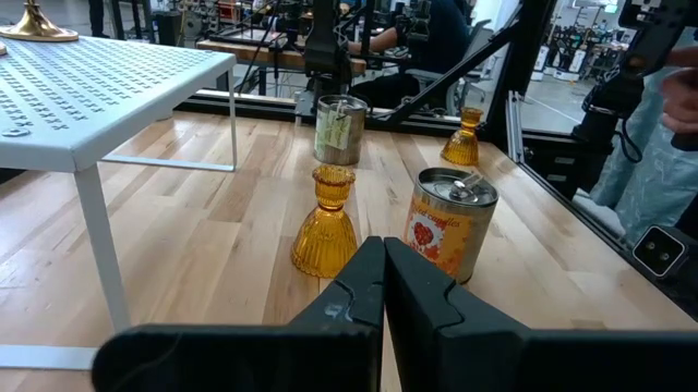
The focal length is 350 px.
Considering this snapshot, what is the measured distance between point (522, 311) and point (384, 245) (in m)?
0.29

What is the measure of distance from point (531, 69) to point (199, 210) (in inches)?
26.90

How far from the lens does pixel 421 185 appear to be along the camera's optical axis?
31.9 cm

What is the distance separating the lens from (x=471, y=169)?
619 millimetres

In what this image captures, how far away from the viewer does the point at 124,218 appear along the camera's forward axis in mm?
374

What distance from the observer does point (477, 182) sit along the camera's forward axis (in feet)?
1.10

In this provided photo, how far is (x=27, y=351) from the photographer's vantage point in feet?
0.76

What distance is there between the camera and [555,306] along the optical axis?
1.102ft

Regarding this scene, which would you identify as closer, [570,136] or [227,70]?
[227,70]

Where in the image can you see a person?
[665, 142]

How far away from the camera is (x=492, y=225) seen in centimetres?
45.4

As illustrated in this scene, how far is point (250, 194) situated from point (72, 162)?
0.29 m

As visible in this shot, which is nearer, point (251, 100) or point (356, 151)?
point (356, 151)

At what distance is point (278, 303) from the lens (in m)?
0.30

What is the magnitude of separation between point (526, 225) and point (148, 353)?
498 millimetres

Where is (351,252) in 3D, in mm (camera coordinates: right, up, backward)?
(0, -51, -342)

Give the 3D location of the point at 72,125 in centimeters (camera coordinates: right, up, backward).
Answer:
(-14.1, 3.7, -17.7)

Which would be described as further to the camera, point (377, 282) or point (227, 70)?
point (227, 70)
